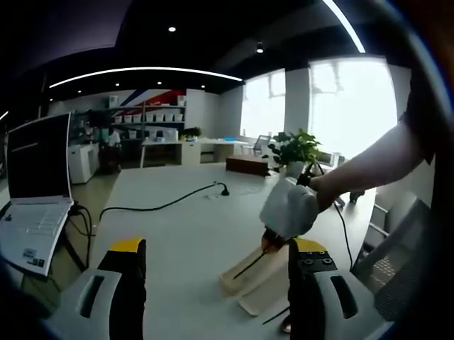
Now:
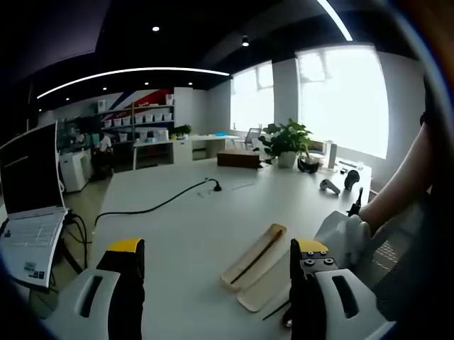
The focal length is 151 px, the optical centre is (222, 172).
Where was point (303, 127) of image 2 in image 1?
[313, 137]
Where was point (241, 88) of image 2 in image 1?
[253, 94]
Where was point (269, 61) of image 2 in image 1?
[283, 70]
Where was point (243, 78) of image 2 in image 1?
[256, 84]
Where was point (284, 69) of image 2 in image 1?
[296, 78]
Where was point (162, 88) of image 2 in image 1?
[175, 88]
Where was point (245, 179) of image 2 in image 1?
[252, 186]
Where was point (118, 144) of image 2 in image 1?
[127, 141]
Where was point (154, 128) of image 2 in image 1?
[164, 128]
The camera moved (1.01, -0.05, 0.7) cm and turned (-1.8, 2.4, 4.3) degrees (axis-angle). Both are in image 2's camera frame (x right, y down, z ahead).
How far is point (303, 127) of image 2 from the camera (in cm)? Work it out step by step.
Match in image 1: (313, 137)
Lens distortion: too large to triangulate
Depth by eye ≈ 95.4 cm
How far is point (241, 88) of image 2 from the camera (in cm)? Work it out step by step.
Match in image 1: (253, 94)
Lens distortion: too large to triangulate
Depth by eye ≈ 385.8 cm
